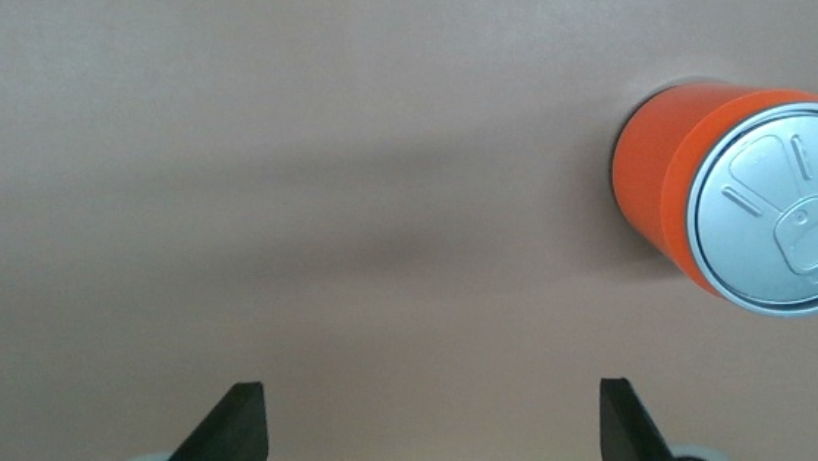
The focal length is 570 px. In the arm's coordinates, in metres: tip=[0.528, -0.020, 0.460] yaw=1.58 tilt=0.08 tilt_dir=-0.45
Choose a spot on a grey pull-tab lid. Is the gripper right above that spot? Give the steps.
Grey pull-tab lid: at (798, 200)
Going straight down, the gripper lands at: (471, 158)
Gap right in the image ≈ 0.249 m
Gap up in the image ≈ -0.006 m
Image right, in the arm's axes = (cos(yaw), sin(yaw)) = (cos(1.58), sin(1.58)) = (-0.009, 1.000)
Image up, in the arm's axes = (-sin(yaw), cos(yaw)) = (-1.000, -0.009)
Move = gap right * image right + gap up * image up = 0.249 * (-0.009, 1.000) + (-0.006) * (-1.000, -0.009) = (0.004, 0.249) m
Goal = tip + move = (0.528, -0.020) + (0.004, 0.249) = (0.532, 0.229) m
Distance to move = sqrt(0.004^2 + 0.249^2) = 0.249 m
Lined up (within 0.02 m)? 0.249 >= 0.02, so no
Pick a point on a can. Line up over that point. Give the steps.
Can: at (768, 190)
Going straight down, the gripper lands at: (471, 158)
Gap right in the image ≈ 0.226 m
Gap up in the image ≈ 0.002 m
Image right, in the arm's axes = (cos(yaw), sin(yaw)) = (cos(1.58), sin(1.58)) = (-0.009, 1.000)
Image up, in the arm's axes = (-sin(yaw), cos(yaw)) = (-1.000, -0.009)
Move = gap right * image right + gap up * image up = 0.226 * (-0.009, 1.000) + 0.002 * (-1.000, -0.009) = (-0.004, 0.226) m
Goal = tip + move = (0.528, -0.020) + (-0.004, 0.226) = (0.524, 0.206) m
Distance to move = sqrt((-0.004)^2 + 0.226^2) = 0.226 m
Lined up before moving (within 0.02 m)? 0.226 >= 0.02, so no
